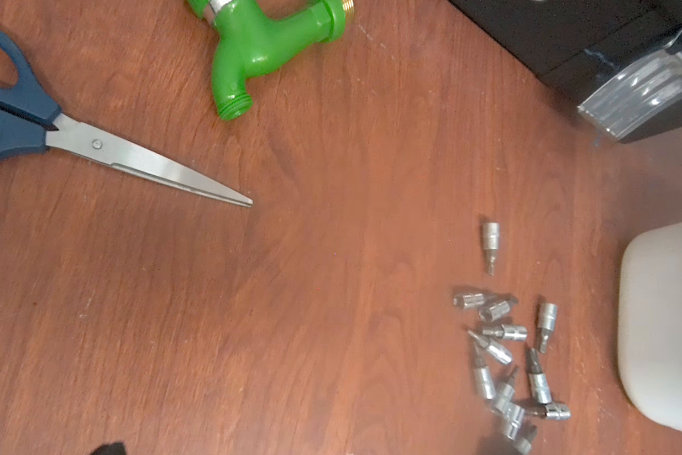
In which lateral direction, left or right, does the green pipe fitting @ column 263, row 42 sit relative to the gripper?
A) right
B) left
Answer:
B
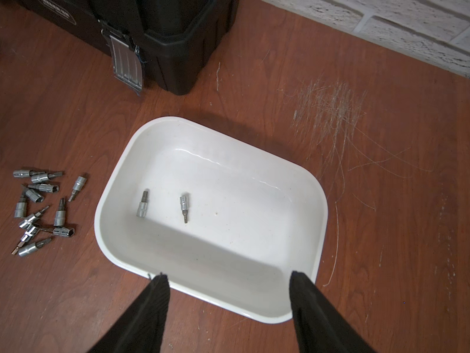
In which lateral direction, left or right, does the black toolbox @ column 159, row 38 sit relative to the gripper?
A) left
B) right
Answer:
A
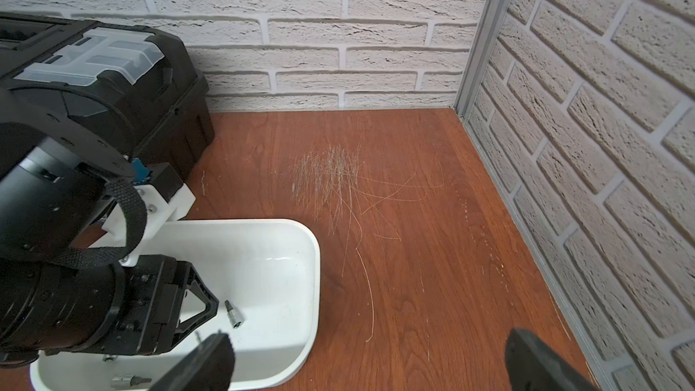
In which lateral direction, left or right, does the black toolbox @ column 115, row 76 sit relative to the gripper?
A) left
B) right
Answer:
A
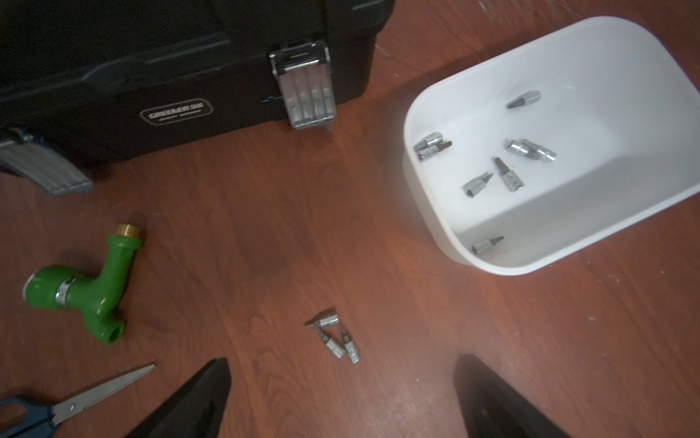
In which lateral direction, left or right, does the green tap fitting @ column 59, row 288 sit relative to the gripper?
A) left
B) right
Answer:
A
